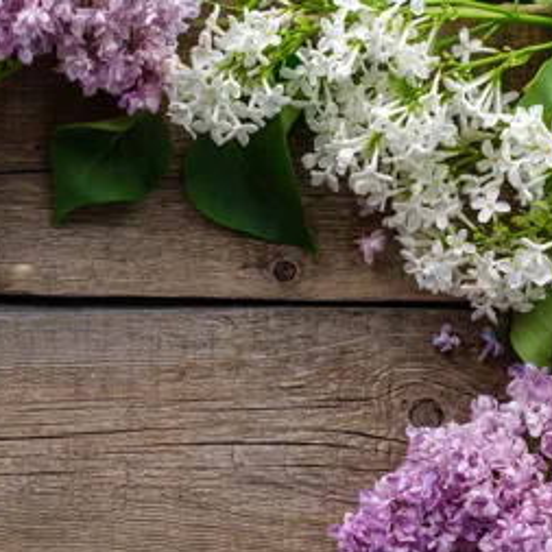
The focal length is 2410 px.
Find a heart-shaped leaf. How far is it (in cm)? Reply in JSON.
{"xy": [108, 162], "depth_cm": 96.7}
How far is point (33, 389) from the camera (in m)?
0.983
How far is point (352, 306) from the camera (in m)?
0.990
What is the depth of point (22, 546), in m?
0.980
